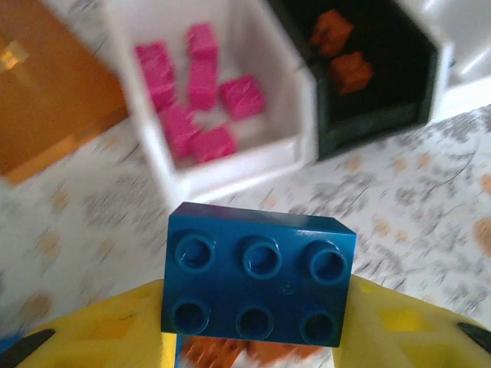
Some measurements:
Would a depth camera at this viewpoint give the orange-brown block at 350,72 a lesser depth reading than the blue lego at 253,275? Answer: no
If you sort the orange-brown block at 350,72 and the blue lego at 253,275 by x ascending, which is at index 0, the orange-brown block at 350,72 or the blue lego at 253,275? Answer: the blue lego
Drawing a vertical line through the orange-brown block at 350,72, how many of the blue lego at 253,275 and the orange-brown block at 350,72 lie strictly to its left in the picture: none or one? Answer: one
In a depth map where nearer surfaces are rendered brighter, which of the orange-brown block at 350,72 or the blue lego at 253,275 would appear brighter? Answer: the blue lego
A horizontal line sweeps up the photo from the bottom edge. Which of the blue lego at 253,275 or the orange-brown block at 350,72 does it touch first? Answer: the blue lego
